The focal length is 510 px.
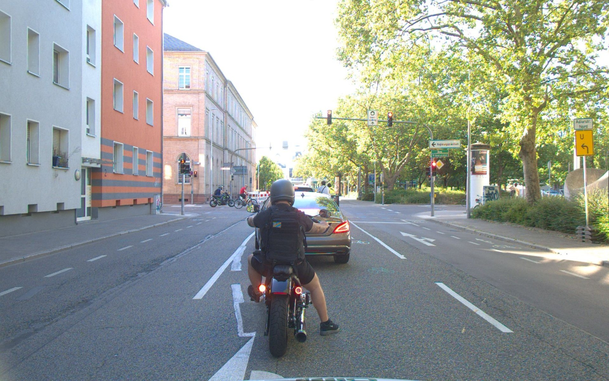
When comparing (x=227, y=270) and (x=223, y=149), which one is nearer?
(x=227, y=270)

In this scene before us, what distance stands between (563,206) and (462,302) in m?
12.1

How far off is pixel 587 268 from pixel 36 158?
15948 mm

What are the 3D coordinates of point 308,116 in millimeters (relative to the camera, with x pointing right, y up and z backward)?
(-178, 9945, -75414)

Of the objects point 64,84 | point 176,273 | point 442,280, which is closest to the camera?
point 442,280

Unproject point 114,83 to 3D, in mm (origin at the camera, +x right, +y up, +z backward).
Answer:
(-8961, 4563, -23607)

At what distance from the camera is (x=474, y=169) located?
32.2 meters

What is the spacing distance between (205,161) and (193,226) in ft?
89.7

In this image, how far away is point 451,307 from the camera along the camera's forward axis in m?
6.78

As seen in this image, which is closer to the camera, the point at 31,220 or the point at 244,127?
the point at 31,220

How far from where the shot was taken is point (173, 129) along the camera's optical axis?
1894 inches

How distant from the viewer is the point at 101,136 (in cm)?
2182

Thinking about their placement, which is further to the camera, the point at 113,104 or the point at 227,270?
the point at 113,104

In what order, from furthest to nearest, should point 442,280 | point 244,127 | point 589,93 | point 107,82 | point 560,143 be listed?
point 244,127 → point 560,143 → point 107,82 → point 589,93 → point 442,280

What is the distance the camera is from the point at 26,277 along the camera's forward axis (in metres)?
9.21

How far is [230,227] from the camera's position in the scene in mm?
20996

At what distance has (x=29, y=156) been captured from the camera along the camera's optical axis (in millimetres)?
16241

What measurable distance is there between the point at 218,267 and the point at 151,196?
2008 centimetres

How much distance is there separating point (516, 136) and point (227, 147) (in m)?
41.5

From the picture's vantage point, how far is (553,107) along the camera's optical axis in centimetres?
2511

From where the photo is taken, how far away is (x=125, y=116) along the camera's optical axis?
24760 mm

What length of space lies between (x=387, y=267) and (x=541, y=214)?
11.0 m

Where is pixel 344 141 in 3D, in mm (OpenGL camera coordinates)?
(4794, 5959, -69772)
